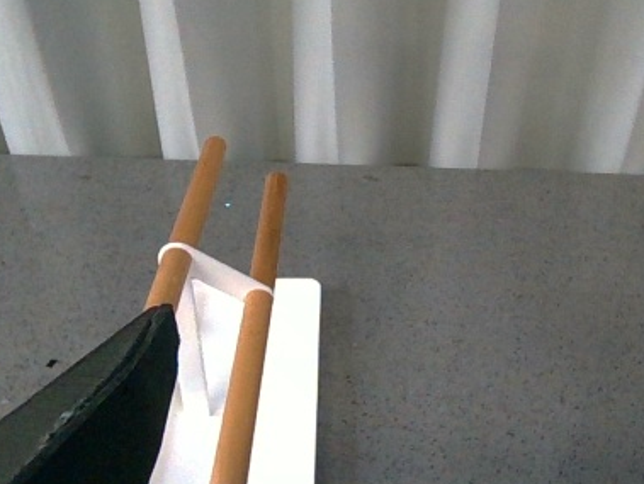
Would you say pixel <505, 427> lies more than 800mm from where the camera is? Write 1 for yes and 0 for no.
0

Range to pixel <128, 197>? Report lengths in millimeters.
658mm

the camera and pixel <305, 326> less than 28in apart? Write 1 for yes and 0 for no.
1

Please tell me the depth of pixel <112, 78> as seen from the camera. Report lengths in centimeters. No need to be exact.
71cm

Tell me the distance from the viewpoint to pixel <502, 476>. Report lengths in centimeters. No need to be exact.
40cm

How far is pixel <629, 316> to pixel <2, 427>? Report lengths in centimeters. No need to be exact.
52cm

